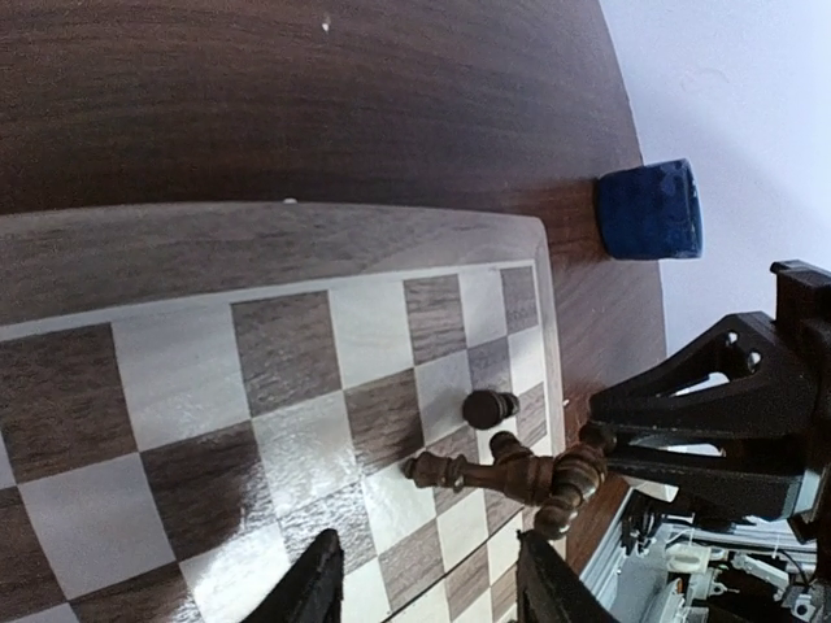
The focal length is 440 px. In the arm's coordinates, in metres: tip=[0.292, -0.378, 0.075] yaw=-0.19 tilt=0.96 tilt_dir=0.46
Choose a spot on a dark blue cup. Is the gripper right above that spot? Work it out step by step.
Dark blue cup: at (647, 208)
Going straight down, the gripper lands at: (329, 510)
Error right in the picture ≈ 0.280 m
Error up in the picture ≈ 0.171 m
Picture right, in the arm's axes = (cos(yaw), sin(yaw)) = (cos(-0.19), sin(-0.19)) = (0.982, -0.189)
Picture up, in the arm's axes = (-sin(yaw), cos(yaw)) = (0.189, 0.982)
Move = error right × picture right + error up × picture up = 0.280 × (0.982, -0.189) + 0.171 × (0.189, 0.982) = (0.307, 0.115) m
Goal = tip + move = (0.292, -0.378) + (0.307, 0.115) = (0.599, -0.263) m
Distance to move = √(0.307² + 0.115²) = 0.328 m
Lined up (within 0.02 m)? 0.328 ≥ 0.02, so no
